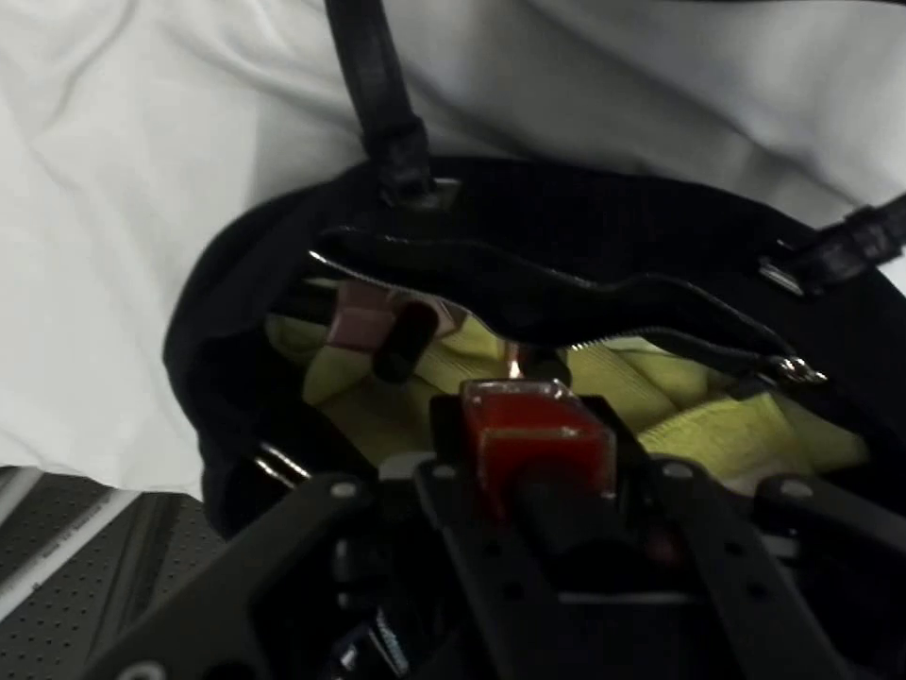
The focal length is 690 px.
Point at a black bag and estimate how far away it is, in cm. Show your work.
Position in the image: (582, 253)
Edge pixels: (197, 265), (888, 281)
Apparent size = sqrt((888 - 197)^2 + (281 - 265)^2) = 691 px
Physical size: about 22.5 cm
Depth = focal length * physical size / apparent size = 690 * 22.5 / 691 = 22.5 cm
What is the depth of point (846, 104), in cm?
28.4
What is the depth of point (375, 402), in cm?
33.9
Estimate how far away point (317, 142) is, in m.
0.312
